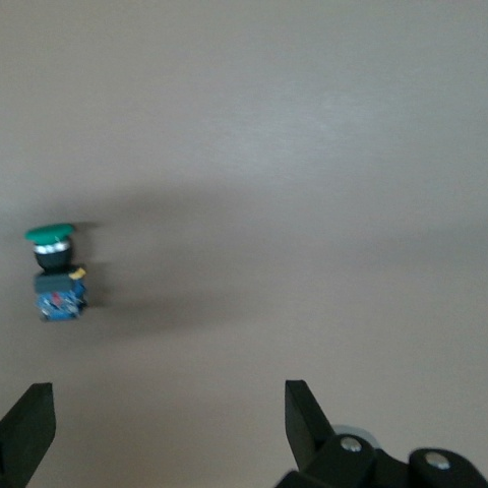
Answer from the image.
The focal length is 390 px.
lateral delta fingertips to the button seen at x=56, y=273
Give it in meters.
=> Left by 0.106 meters.
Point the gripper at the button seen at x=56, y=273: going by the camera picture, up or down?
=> Up.
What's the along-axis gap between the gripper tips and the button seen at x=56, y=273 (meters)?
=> 0.174 meters.
